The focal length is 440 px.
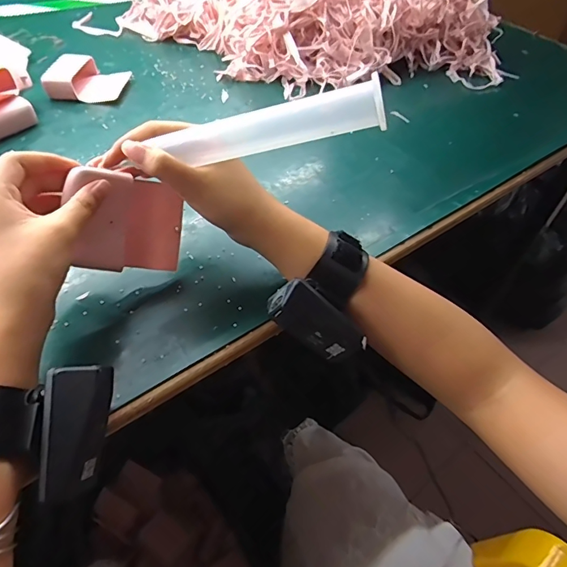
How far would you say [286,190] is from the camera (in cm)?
44.2

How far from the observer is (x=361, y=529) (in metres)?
0.477

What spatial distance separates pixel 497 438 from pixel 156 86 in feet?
1.780

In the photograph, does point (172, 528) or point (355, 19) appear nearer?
point (355, 19)

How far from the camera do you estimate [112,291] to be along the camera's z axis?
1.145 feet

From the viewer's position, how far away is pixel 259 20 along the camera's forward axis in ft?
1.844

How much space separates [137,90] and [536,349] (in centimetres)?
110.4

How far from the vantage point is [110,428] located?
28.2cm

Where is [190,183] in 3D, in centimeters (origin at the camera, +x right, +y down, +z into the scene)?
(-6.2, -6.8, 29.1)

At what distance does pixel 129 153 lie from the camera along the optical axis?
0.286 m

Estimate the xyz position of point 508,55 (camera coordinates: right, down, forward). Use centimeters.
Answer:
(36.9, -37.5, 69.5)

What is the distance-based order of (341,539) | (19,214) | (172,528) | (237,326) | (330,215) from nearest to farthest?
1. (19,214)
2. (237,326)
3. (330,215)
4. (341,539)
5. (172,528)

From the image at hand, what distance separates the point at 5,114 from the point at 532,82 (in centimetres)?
67.8

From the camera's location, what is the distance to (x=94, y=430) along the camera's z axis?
24.8 cm

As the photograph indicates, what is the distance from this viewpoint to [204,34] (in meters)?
0.631

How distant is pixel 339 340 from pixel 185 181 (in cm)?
15.2

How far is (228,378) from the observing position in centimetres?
69.8

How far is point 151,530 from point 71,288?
463 mm

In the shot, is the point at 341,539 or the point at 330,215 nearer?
the point at 330,215

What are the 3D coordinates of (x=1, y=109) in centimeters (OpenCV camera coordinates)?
(-29.3, -18.1, 45.5)

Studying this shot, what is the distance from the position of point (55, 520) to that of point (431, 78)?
0.841 meters

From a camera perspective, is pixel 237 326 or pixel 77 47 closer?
pixel 237 326

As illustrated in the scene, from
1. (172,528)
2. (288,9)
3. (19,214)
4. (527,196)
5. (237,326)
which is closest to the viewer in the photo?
(19,214)
